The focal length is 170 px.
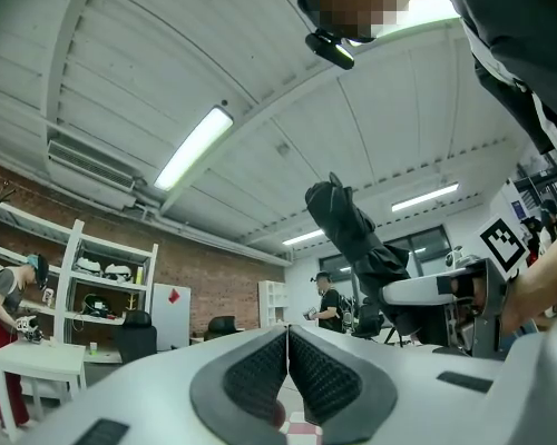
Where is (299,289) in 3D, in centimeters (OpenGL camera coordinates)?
(61.2, -202.4, -478.0)

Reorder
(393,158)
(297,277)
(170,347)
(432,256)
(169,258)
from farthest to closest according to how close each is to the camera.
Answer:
(297,277) > (432,256) > (169,258) > (393,158) > (170,347)

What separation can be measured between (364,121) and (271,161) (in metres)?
1.218

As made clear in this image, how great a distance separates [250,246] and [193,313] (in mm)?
2299

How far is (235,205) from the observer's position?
2.922 m

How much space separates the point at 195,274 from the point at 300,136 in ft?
9.579

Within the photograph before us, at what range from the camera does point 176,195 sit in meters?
2.242

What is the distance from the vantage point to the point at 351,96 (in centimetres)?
140.7

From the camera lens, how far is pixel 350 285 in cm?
426.4

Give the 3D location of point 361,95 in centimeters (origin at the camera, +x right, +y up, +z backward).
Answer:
(79.4, 129.1, -138.1)

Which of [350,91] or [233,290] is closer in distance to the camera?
[350,91]

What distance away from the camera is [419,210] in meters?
3.368

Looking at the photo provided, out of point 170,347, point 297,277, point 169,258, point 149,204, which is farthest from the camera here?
point 297,277

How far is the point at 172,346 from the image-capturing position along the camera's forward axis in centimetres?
153.1

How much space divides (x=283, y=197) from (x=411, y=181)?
82.83 inches

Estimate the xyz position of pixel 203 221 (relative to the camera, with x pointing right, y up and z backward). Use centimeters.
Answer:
(-153.7, 3.1, -332.8)

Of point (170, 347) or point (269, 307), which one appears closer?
point (170, 347)

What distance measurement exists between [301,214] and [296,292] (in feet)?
8.988

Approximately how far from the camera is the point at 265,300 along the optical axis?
151.47 inches

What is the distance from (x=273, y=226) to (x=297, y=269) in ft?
7.063

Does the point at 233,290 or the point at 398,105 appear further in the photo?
the point at 233,290

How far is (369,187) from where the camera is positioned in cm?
261.6

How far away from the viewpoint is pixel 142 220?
2.335 metres
